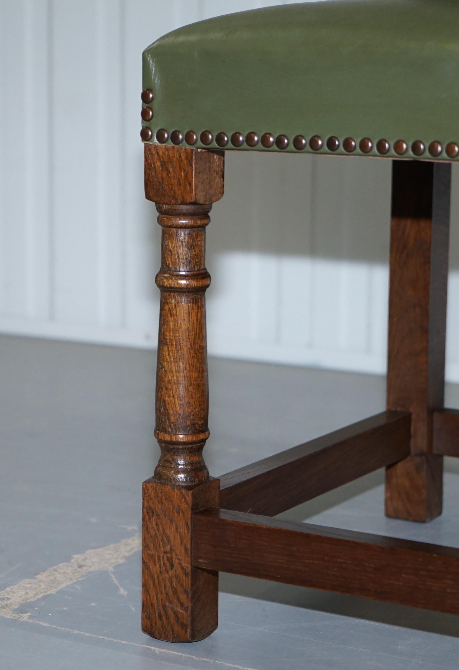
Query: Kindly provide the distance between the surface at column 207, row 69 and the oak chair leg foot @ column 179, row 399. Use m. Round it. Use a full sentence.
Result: Going straight from the surface at column 207, row 69 to the oak chair leg foot @ column 179, row 399 covers 0.25 metres.
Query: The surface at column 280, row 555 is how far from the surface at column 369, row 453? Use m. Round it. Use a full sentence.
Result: Between the surface at column 369, row 453 and the surface at column 280, row 555, the distance is 0.30 metres.
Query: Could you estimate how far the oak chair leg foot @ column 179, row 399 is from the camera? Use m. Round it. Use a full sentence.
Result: In camera coordinates, the oak chair leg foot @ column 179, row 399 has a depth of 1.19 metres.
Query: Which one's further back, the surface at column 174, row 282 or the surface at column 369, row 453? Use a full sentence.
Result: In this photo, of the surface at column 174, row 282 and the surface at column 369, row 453, the more distant one is the surface at column 369, row 453.
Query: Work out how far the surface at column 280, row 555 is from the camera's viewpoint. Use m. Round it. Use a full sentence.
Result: The surface at column 280, row 555 sits 1.16 metres from the camera.
